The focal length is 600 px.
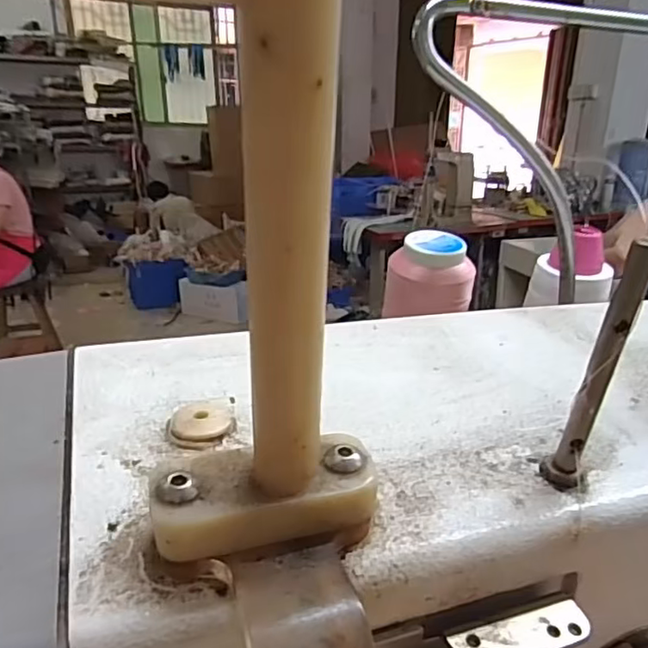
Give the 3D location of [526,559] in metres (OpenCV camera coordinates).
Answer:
(0.051, 0.060, 0.139)

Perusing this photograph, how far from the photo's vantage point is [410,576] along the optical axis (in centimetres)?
13.0

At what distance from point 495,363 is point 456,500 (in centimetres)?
7.4

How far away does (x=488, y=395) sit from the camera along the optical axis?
7.46 inches

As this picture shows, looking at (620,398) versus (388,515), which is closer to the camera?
(388,515)

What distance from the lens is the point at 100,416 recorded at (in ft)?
0.567

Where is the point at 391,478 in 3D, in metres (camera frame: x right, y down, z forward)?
(0.019, 0.042, 0.154)

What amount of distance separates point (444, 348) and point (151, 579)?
13.3 centimetres

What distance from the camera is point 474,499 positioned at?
0.148 metres

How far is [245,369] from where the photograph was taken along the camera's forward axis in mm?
198

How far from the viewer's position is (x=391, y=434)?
17.0 cm

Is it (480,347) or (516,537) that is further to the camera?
(480,347)

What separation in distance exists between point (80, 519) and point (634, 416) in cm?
16.4

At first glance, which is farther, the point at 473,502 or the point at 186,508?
the point at 473,502

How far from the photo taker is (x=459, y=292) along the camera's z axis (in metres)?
0.314

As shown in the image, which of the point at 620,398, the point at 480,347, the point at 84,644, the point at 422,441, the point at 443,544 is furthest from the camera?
the point at 480,347

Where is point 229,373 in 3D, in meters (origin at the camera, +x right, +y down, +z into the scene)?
(-0.030, 0.018, 0.196)

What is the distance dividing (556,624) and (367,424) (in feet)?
0.240

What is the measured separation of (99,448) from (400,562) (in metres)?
0.085

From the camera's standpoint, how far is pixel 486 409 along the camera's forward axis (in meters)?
0.183

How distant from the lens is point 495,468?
158mm

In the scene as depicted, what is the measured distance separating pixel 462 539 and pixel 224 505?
0.190ft

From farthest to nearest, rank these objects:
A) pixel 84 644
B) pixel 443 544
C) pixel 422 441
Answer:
pixel 422 441 > pixel 443 544 > pixel 84 644
